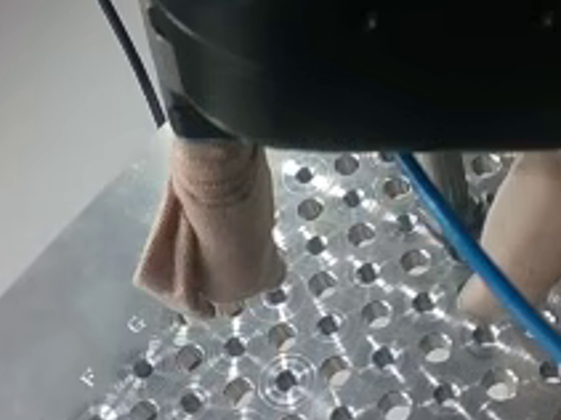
<question>For this image, determine the depth of the point at (x=30, y=118).</question>
<answer>I'd estimate 1.35 metres.</answer>
<question>Estimate the camera's range to the point at (x=75, y=386).</question>
<answer>0.24 metres or so.</answer>
<question>Which is the closer of the two, the point at (x=62, y=128) or the point at (x=27, y=402)?</question>
<answer>The point at (x=27, y=402) is in front.</answer>
<question>depth from camera for the point at (x=277, y=373)</question>
<answer>Roughly 0.23 metres.</answer>
<question>What distance separates the point at (x=75, y=386) from the point at (x=277, y=373)?</question>
<answer>~0.06 metres</answer>
<question>How far from the point at (x=1, y=123) is the point at (x=30, y=118)?</question>
<answer>Looks like 0.05 metres.</answer>
